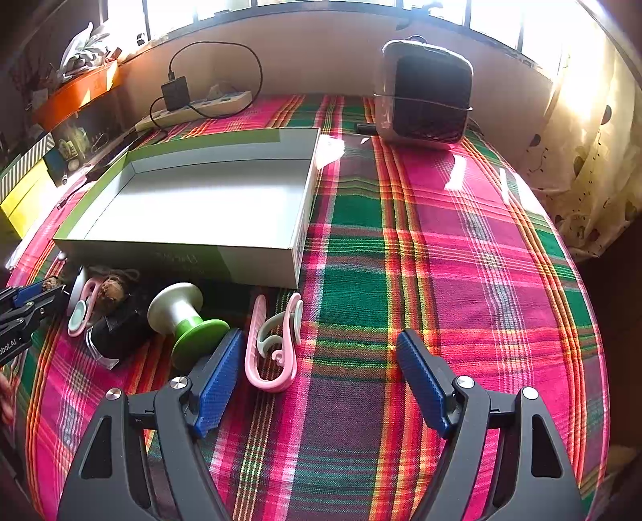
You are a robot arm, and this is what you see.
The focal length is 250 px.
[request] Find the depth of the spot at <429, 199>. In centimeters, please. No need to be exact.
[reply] 19 cm
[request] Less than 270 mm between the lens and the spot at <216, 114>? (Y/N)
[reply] N
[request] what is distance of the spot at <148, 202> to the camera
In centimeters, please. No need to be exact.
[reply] 19 cm
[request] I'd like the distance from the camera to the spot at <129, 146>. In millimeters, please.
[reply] 292 mm
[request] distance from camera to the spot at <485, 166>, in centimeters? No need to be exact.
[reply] 25 cm
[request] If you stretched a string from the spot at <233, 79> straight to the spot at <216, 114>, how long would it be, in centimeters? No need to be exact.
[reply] 14 cm
